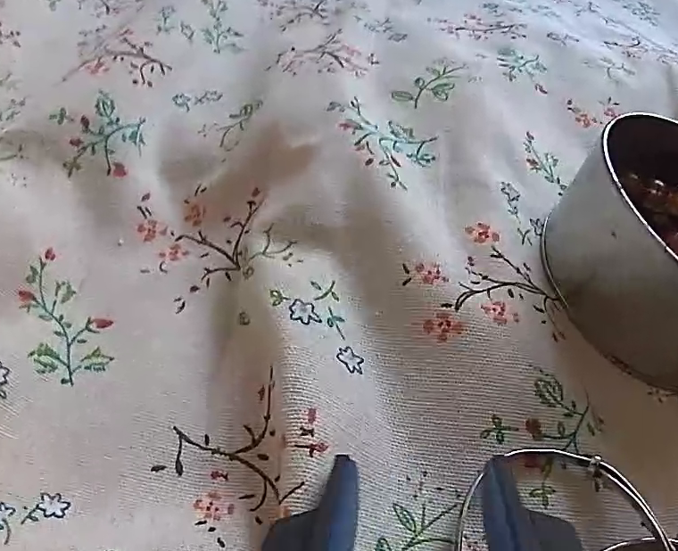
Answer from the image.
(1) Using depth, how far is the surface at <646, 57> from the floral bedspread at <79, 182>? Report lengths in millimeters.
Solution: 323 millimeters
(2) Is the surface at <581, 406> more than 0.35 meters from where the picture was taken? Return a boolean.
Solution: false
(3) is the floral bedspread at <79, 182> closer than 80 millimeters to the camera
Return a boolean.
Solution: false
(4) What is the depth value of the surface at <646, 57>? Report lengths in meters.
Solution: 0.291 meters
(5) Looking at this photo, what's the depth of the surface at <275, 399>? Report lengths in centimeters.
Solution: 14.1 centimeters
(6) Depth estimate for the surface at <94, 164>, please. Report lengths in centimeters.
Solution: 20.4 centimeters
